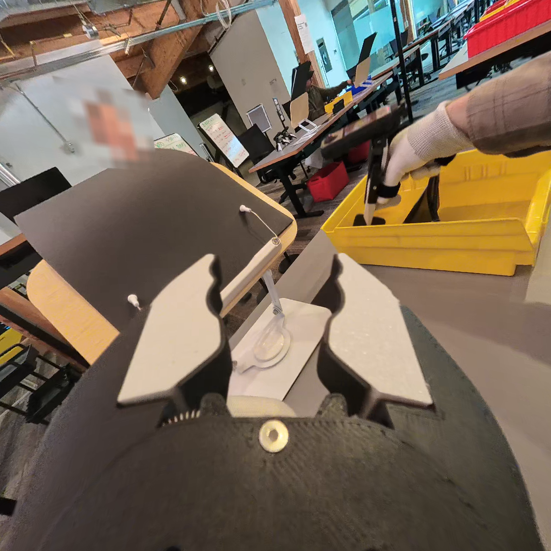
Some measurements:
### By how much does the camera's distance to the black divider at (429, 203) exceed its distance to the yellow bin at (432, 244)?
The black divider at (429, 203) is more remote from the camera than the yellow bin at (432, 244) by 66 mm.

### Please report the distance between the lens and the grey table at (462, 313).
Looking through the camera, the grey table at (462, 313) is about 312 mm away.

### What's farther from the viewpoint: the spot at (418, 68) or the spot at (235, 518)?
From the camera's viewpoint, the farther of the spot at (418, 68) and the spot at (235, 518) is the spot at (418, 68).

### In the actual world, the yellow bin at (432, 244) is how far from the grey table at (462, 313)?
The straight-line distance between the yellow bin at (432, 244) and the grey table at (462, 313) is 104 mm.

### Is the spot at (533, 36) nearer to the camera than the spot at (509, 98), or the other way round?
Between the spot at (509, 98) and the spot at (533, 36), the lens is nearest to the spot at (509, 98).

